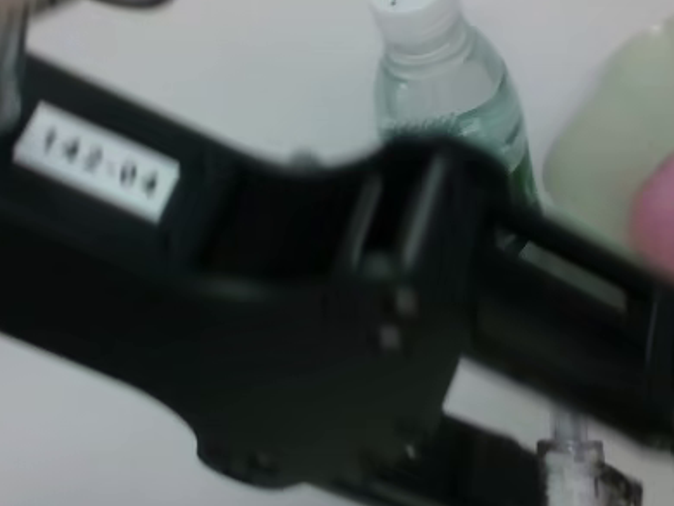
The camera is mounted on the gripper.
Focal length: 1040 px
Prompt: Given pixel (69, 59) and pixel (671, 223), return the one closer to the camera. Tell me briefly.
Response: Pixel (671, 223) is the nearer one.

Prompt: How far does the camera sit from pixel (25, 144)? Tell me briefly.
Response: It's roughly 0.194 metres from the lens.

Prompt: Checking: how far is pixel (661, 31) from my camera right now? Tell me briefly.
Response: Around 0.489 metres.

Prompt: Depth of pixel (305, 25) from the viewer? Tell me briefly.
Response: Close to 0.648 metres.

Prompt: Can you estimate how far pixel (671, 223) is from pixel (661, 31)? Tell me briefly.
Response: Looks like 0.103 metres.

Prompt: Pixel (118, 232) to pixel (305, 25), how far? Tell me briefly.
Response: approx 0.474 metres

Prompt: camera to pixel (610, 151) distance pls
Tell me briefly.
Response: About 0.480 metres.

